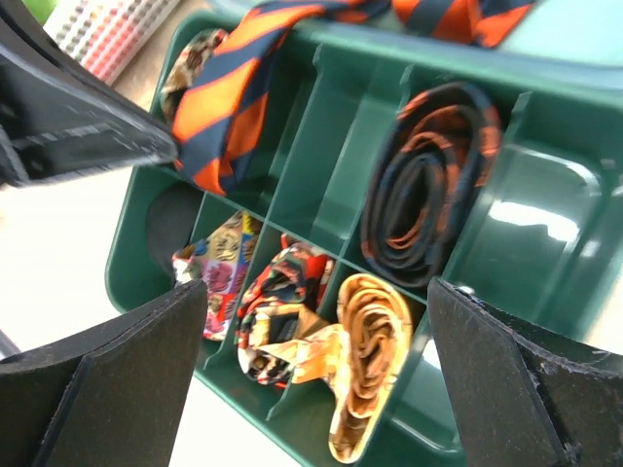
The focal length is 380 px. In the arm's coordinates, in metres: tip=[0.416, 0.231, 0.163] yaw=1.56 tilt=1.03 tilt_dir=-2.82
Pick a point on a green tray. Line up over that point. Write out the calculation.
Green tray: pixel (539, 242)
Where the gripper would land: (382, 279)
Error right in the image: about 0.081 m
Error up in the image: about 0.022 m
Image right, in the arm's axes = (cos(yaw), sin(yaw)) = (cos(1.56), sin(1.56)) = (0.011, 1.000)
Image up, in the arm's axes = (-sin(yaw), cos(yaw)) = (-1.000, 0.011)
Move = error right * image right + error up * image up = 0.081 * (0.011, 1.000) + 0.022 * (-1.000, 0.011) = (-0.021, 0.081) m
Goal = tip + move = (0.416, 0.231) + (-0.021, 0.081) = (0.395, 0.312) m
Distance to move = sqrt((-0.021)^2 + 0.081^2) = 0.084 m
Lined up to begin with (within 0.02 m)? 0.084 >= 0.02, so no
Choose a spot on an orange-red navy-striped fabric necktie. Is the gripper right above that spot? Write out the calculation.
Orange-red navy-striped fabric necktie: pixel (219, 117)
Where the gripper would land: (382, 279)
Error right in the image: about -0.072 m
Error up in the image: about 0.089 m
Image right, in the arm's axes = (cos(yaw), sin(yaw)) = (cos(1.56), sin(1.56)) = (0.011, 1.000)
Image up, in the arm's axes = (-sin(yaw), cos(yaw)) = (-1.000, 0.011)
Move = error right * image right + error up * image up = -0.072 * (0.011, 1.000) + 0.089 * (-1.000, 0.011) = (-0.090, -0.071) m
Goal = tip + move = (0.416, 0.231) + (-0.090, -0.071) = (0.326, 0.160) m
Distance to move = sqrt((-0.090)^2 + (-0.071)^2) = 0.115 m
Lined up (within 0.02 m)? 0.115 >= 0.02, so no
